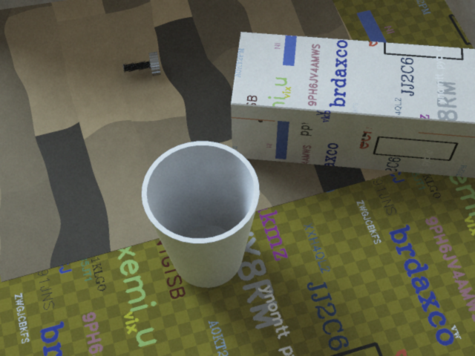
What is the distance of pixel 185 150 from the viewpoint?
1.531ft

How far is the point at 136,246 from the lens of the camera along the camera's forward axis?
0.53 meters

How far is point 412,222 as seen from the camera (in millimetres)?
542

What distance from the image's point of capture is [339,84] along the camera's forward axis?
0.52 m

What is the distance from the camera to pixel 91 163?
0.57 m

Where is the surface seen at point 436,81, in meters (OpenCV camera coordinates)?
(0.140, -0.068, 0.519)

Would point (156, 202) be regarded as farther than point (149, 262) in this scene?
No

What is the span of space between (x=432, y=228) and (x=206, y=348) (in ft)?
0.61

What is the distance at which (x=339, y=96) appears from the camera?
513 mm

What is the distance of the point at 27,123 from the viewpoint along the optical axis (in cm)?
59.0

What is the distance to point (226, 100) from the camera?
1.968 feet

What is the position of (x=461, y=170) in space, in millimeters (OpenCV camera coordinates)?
(168, -5, 553)

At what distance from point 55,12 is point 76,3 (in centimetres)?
2.1

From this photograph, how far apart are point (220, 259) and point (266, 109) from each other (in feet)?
0.37

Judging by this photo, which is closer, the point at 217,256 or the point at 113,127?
the point at 217,256

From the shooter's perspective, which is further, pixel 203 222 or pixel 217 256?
pixel 203 222

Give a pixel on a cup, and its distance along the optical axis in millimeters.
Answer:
(202, 208), 520 millimeters

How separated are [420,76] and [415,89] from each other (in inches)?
0.51
